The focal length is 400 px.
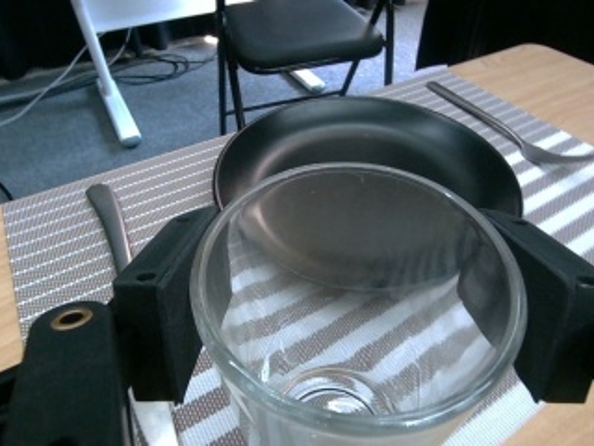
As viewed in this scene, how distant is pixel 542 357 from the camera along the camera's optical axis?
77mm

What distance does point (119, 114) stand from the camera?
1.458 meters

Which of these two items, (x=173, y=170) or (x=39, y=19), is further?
(x=39, y=19)

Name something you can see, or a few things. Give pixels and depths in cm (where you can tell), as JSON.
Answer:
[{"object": "clear glass", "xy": [359, 307]}, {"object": "plate", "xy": [370, 140], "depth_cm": 33.6}, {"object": "knife", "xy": [110, 223], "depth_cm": 27.9}]

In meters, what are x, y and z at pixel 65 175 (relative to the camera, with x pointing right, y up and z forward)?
(-0.742, 0.152, 1.310)

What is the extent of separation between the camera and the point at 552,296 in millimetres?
74

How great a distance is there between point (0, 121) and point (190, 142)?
2.460ft

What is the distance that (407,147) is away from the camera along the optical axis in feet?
1.075

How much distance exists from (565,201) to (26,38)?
199.6cm

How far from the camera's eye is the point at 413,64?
5.564 feet

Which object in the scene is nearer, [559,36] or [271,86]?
[559,36]

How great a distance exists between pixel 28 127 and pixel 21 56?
15.53 inches

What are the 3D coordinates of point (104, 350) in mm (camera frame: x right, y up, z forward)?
(-29, -19, 61)

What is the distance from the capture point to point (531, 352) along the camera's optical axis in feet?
0.262

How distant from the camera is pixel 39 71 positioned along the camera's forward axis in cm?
174.5

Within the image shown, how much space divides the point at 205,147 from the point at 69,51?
1.775 metres

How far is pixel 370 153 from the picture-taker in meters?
0.328

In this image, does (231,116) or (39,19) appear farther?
(39,19)
